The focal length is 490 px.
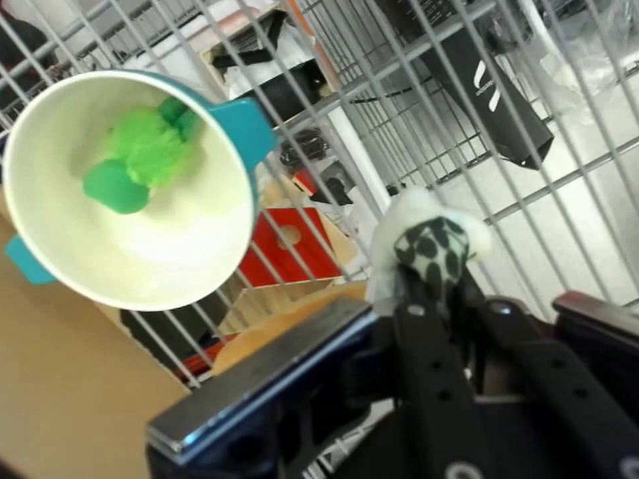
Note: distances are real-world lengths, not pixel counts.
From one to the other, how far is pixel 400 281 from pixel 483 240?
0.111 feet

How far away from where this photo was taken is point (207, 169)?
0.274 metres

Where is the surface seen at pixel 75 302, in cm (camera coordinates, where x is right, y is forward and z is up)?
(-16.1, 33.4, -4.2)

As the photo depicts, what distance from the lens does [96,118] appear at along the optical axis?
267 mm

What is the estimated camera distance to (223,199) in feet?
0.916

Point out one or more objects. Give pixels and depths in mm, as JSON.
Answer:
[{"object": "turtle toy", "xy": [431, 247], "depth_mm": 152}]

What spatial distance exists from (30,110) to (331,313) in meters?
0.192

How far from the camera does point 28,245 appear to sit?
0.256 metres

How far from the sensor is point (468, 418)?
80 millimetres

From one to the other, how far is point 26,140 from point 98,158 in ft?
0.131

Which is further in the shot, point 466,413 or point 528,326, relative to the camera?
point 528,326

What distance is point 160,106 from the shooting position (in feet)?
0.864

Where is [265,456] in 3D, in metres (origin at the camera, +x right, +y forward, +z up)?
(-0.009, 0.087, -0.038)

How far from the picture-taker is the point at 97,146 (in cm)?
27.9

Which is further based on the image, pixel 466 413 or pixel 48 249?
pixel 48 249

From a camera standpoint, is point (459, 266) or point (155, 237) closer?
point (459, 266)

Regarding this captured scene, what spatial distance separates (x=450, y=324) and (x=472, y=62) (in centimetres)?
66.4

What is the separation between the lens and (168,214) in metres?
0.293
